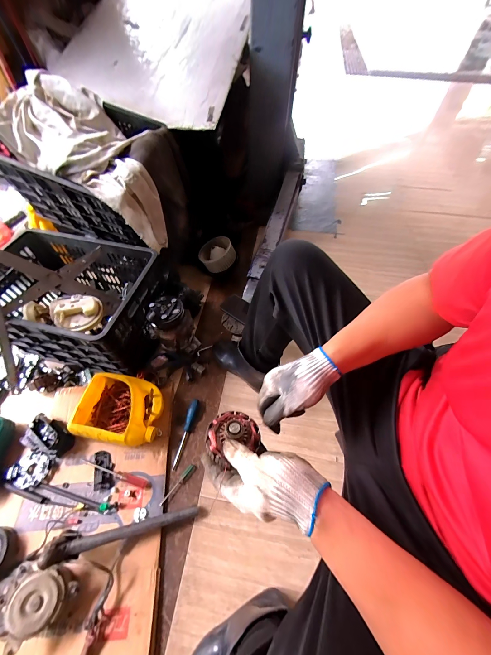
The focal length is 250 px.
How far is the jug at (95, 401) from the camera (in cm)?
74.7
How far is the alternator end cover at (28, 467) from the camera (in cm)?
69.5
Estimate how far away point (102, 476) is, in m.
0.690
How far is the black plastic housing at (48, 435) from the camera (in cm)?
72.0
